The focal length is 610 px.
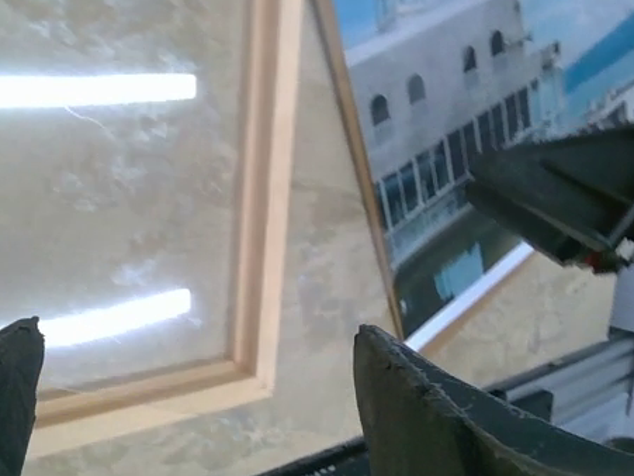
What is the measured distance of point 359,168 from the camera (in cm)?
37.9

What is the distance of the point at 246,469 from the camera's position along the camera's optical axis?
36.7cm

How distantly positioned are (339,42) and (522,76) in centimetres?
19.6

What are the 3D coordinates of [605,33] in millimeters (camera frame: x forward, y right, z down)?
(553, 244, -176)

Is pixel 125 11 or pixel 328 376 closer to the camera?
pixel 125 11

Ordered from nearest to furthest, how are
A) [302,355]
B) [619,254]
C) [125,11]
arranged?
[125,11]
[619,254]
[302,355]

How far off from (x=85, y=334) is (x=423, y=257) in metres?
0.25

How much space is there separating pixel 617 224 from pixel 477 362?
236mm

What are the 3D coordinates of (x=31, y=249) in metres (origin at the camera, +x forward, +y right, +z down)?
(0.253, -0.127, 0.005)

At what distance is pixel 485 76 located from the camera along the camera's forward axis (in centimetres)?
44.9

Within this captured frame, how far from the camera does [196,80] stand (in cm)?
29.4

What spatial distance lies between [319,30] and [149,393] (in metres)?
0.22

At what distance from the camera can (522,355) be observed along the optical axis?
0.57 m

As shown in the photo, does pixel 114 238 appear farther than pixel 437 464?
Yes

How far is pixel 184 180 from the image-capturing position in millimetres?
300

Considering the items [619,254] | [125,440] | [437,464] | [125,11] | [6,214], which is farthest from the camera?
[619,254]

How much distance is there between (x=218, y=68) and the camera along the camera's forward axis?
0.990ft

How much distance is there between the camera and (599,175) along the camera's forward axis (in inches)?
12.94

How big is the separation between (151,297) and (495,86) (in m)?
0.30

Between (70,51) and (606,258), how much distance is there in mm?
308

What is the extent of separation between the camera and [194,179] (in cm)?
30.4

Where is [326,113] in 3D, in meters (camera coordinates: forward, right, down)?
(0.356, 0.004, -0.073)

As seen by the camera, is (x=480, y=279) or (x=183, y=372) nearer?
(x=183, y=372)
